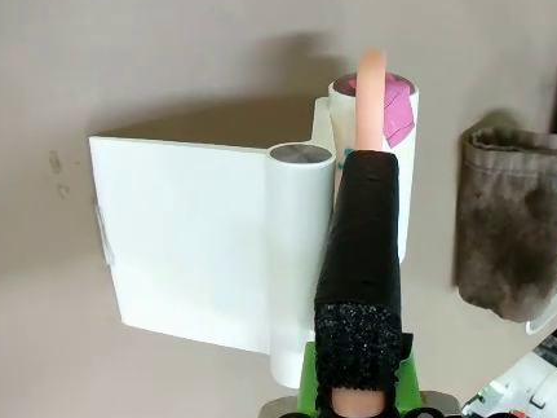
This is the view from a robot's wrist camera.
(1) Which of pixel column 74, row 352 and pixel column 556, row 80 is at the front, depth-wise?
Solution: pixel column 74, row 352
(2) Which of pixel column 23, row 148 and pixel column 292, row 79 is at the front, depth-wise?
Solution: pixel column 23, row 148
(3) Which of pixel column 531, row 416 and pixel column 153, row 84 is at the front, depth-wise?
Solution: pixel column 153, row 84
